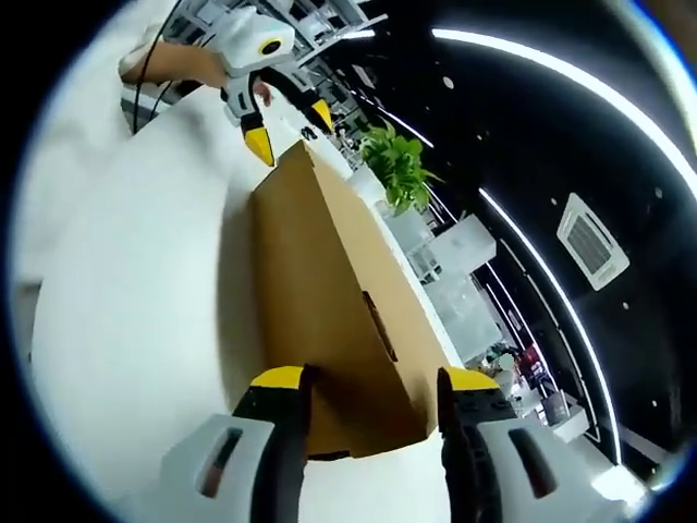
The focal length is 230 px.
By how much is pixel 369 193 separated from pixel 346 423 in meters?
0.793

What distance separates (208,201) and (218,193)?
2.3 centimetres

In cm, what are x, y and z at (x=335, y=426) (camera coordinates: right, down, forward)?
(-1.6, 8.3, 9.6)

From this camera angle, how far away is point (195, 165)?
17.7 centimetres

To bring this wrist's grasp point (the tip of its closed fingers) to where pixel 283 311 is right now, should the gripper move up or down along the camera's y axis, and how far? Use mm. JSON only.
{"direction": "up", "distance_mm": 23}

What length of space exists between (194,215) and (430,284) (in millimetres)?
1172

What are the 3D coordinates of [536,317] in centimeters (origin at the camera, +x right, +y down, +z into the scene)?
(417.5, 129.0, 442.5)

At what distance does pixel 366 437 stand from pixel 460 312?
113.5 cm

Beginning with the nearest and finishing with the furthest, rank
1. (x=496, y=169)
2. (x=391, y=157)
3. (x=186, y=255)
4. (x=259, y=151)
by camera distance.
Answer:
(x=186, y=255), (x=259, y=151), (x=391, y=157), (x=496, y=169)

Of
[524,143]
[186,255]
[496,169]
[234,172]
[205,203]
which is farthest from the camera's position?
[496,169]

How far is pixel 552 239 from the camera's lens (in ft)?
8.528

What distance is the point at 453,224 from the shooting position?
497.6 cm

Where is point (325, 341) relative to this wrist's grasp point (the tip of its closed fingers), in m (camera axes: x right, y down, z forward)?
(-0.034, -0.013, -0.007)

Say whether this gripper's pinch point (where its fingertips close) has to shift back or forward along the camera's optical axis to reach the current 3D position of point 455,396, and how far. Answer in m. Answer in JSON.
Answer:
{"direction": "back", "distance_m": 0.054}

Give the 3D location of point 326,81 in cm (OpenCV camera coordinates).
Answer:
(-111.5, -503.4, 470.1)

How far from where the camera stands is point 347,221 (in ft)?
0.610

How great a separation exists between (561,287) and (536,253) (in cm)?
75.5

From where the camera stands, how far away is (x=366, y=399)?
9.4cm

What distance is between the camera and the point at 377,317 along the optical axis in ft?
0.378

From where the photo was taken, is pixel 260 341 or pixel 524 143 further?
pixel 524 143

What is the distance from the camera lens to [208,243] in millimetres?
157

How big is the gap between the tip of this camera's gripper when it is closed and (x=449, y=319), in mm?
1078

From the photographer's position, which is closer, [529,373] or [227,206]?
[227,206]

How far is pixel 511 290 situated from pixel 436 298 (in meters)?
4.954

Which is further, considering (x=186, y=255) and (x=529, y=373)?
(x=529, y=373)

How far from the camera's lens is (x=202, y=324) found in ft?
0.381

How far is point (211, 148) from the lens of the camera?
0.217 meters
